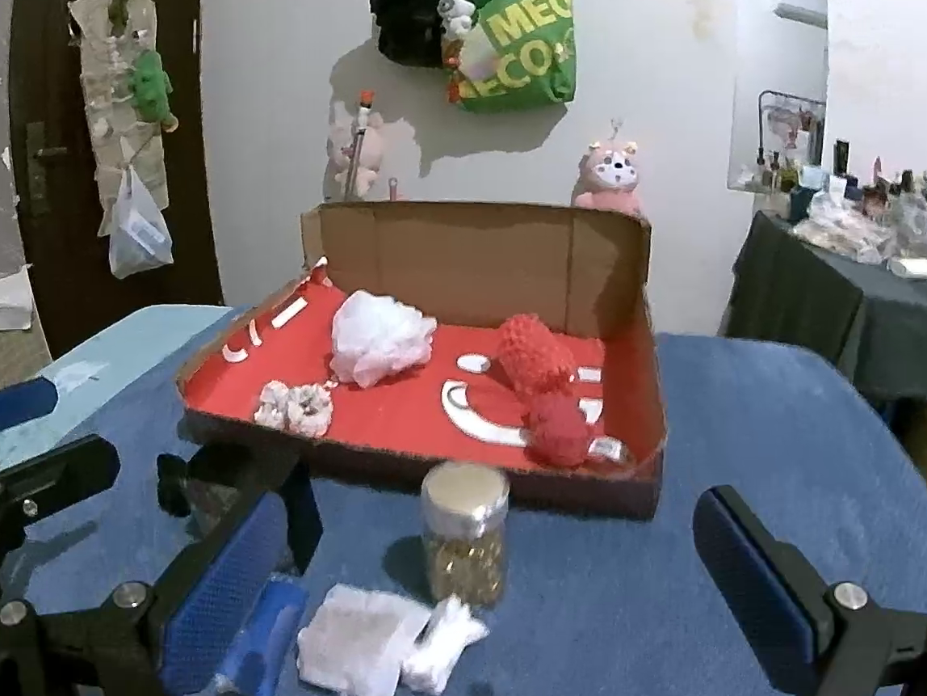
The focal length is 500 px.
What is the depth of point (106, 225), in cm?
109.8
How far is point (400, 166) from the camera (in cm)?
140.2
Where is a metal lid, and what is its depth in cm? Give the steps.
Pixel: (467, 496)
Edge pixels: (422, 500), (508, 500)
Apparent span = 508 - 422 = 86 px
Real span ~ 3.8 cm
Depth = focal length * real span / apparent span = 500 * 3.8 / 86 = 22.1 cm
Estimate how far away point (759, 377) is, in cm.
45.6
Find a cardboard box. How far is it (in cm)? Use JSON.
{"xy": [467, 263], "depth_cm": 51.5}
